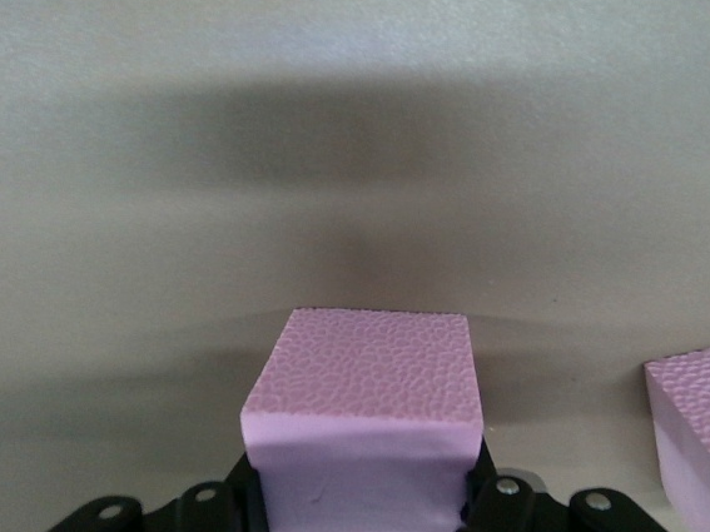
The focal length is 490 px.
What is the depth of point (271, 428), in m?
0.119
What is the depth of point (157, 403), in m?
0.187
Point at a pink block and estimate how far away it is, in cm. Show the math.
Pixel: (363, 408)
Endpoints: (243, 435), (481, 435)
Apparent span = 481 - 243 = 238 px
True span ~ 5.9 cm
Depth = focal length * true span / apparent span = 490 * 5.9 / 238 = 12.1 cm
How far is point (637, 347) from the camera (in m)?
0.170
